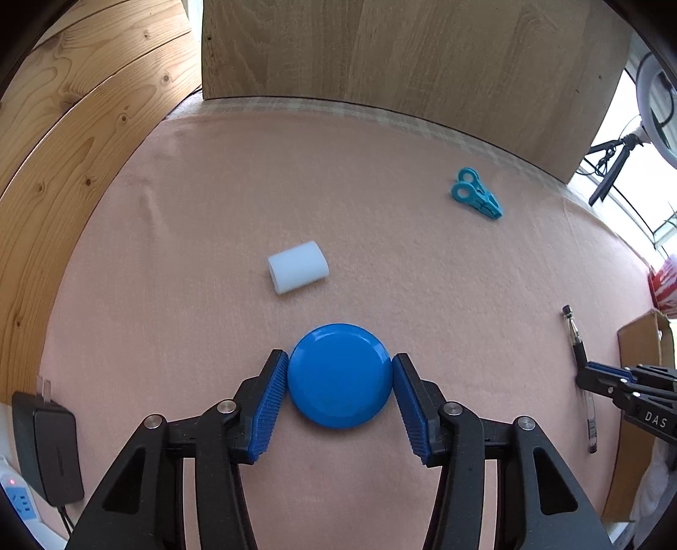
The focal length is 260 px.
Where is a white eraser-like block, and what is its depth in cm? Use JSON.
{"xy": [299, 266], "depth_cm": 13.4}
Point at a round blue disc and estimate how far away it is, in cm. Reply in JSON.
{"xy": [339, 373], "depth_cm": 11.2}
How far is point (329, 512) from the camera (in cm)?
9.5
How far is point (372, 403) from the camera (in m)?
0.109
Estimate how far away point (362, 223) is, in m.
0.167
